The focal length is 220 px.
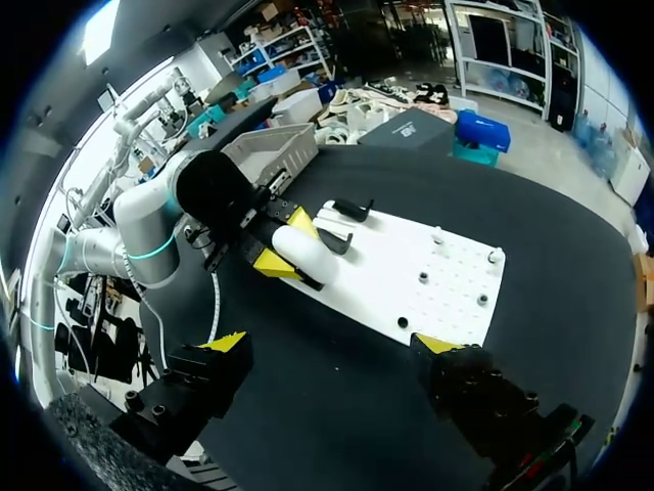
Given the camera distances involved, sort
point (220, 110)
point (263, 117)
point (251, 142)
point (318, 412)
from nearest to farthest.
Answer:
point (318, 412) < point (251, 142) < point (263, 117) < point (220, 110)

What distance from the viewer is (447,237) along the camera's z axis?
26.0 cm

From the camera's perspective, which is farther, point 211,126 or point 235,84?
point 235,84

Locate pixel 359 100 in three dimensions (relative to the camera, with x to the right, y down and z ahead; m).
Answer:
(0.151, -0.852, 0.946)

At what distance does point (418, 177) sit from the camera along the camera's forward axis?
340mm

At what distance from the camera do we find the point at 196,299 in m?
0.386

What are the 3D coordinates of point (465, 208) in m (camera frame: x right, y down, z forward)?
(0.205, -0.075, 0.279)

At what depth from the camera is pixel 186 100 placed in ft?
2.800

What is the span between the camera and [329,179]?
416mm

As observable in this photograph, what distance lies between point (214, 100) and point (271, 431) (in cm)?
473.9

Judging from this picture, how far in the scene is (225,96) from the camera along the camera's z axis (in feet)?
8.758

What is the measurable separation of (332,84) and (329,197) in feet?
10.879

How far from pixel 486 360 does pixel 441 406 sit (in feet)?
0.077

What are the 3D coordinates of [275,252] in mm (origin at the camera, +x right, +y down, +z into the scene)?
(-45, -4, 169)

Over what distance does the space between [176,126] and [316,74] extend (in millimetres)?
2426

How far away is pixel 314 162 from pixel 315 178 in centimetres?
7.0

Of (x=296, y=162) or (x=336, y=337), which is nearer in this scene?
(x=336, y=337)

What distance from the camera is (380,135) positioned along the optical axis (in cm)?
65.0

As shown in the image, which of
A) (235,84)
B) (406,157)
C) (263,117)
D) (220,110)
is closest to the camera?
(406,157)

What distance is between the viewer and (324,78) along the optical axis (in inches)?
102.09

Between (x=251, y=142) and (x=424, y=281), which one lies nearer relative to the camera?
(x=424, y=281)

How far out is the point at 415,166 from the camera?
35.6 cm

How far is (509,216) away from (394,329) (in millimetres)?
248
